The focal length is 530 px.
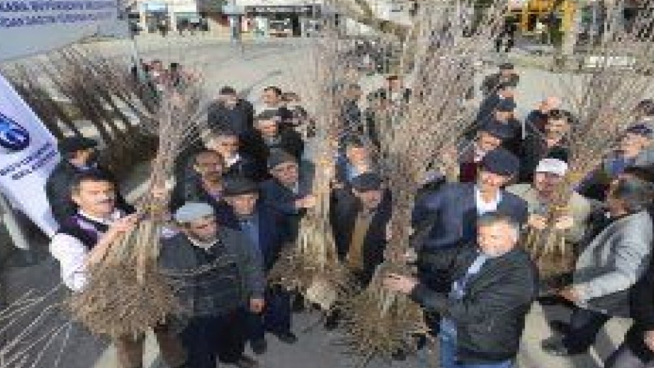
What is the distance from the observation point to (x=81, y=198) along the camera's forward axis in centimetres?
262

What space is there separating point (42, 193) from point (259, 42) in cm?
2415

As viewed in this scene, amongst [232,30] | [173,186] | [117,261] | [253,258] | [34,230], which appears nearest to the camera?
[117,261]

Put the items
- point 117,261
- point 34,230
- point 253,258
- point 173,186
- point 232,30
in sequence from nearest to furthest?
point 117,261 → point 253,258 → point 173,186 → point 34,230 → point 232,30

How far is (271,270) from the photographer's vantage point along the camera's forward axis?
134 inches

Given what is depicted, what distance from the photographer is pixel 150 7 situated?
42.4 m

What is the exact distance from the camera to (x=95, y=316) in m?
2.50

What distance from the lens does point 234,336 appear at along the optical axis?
3275 mm

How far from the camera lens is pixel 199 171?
3263mm

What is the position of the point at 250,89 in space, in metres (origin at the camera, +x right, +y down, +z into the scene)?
(-1.91, -2.38, 13.23)

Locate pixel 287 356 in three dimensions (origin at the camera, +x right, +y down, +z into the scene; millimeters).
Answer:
(-264, 1146, 3563)

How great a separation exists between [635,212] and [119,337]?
9.11ft

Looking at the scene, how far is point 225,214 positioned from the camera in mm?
3068

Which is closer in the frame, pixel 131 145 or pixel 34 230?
pixel 34 230

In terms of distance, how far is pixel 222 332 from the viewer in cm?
309

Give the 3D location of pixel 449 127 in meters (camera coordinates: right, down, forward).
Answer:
(0.67, -0.31, 2.87)

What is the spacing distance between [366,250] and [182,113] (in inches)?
54.8

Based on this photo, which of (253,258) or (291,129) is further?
(291,129)

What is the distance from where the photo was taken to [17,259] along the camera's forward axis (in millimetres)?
4776

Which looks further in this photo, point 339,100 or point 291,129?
point 291,129

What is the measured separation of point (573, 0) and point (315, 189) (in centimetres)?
1067

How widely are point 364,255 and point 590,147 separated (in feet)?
5.19

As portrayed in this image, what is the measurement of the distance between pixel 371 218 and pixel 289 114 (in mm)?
2677
